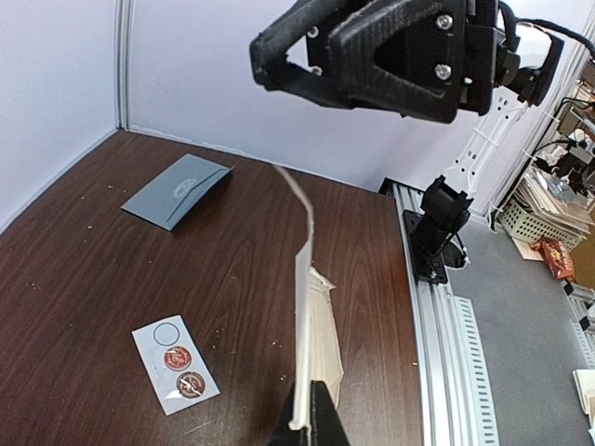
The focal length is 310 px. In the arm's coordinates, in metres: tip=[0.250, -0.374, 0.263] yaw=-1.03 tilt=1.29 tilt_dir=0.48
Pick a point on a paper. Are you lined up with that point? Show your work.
Paper: at (182, 381)
Going straight down, the gripper lands: below the picture
Error right in the picture ≈ -0.092 m
Error up in the picture ≈ 0.086 m
Picture right, in the arm's axes = (cos(yaw), sin(yaw)) = (cos(-1.03), sin(-1.03)) = (0.515, -0.857)
Picture up, in the arm's axes = (-sin(yaw), cos(yaw)) = (0.857, 0.515)
Move = error right * picture right + error up * picture up = -0.092 * (0.515, -0.857) + 0.086 * (0.857, 0.515) = (0.026, 0.123) m
New position = tip + move = (0.250, -0.374) + (0.026, 0.123) = (0.276, -0.251) m
Distance to move = sqrt(0.026^2 + 0.123^2) = 0.126 m
Lined up (within 0.02 m)? 0.126 >= 0.02, so no
